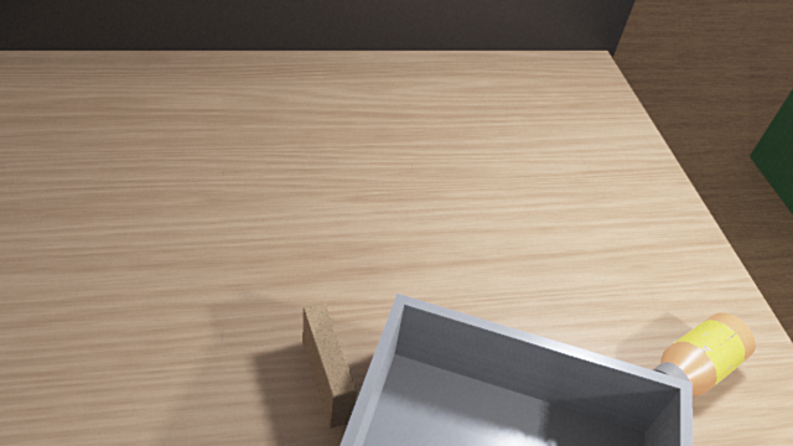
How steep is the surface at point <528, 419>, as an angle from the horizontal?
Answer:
0°
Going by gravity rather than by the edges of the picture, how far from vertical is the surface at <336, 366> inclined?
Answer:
90°
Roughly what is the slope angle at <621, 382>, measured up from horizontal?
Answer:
90°
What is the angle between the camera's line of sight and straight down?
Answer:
43°
